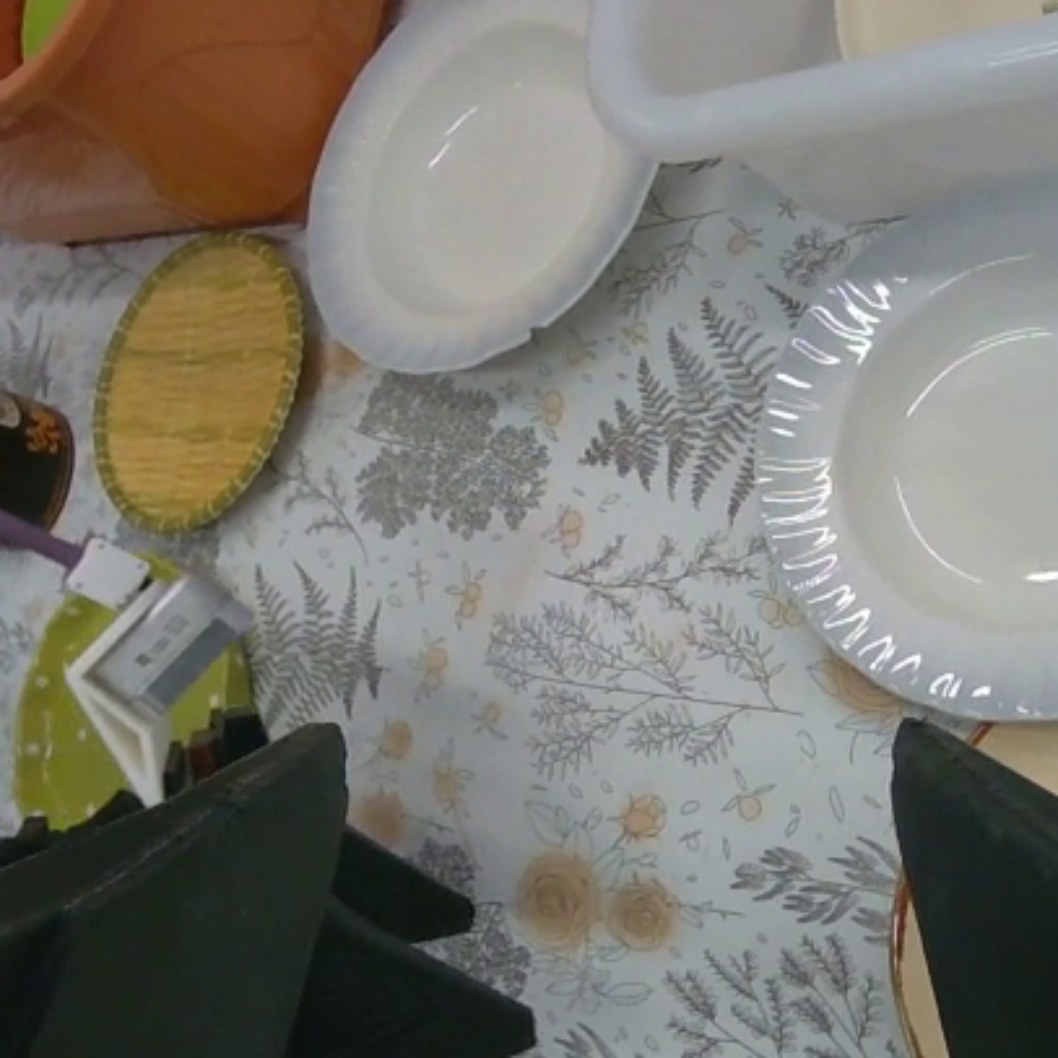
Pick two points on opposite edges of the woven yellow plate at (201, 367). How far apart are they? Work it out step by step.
Actual size ≈ 17.5 cm
Opposite edges: (139, 523), (257, 240)
Apparent size = √((257 − 139)² + (523 − 240)²) = 307 px
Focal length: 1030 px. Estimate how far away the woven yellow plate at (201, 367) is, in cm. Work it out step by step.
Depth = focal length × actual size ÷ apparent size = 1030 × 17.5 ÷ 307 = 58.7 cm
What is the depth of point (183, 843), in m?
0.096
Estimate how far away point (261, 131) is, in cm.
50.8
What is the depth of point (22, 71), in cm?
43.0
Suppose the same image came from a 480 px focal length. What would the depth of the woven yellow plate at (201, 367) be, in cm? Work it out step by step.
Depth = focal length × actual size ÷ apparent size = 480 × 17.5 ÷ 307 = 27.4 cm
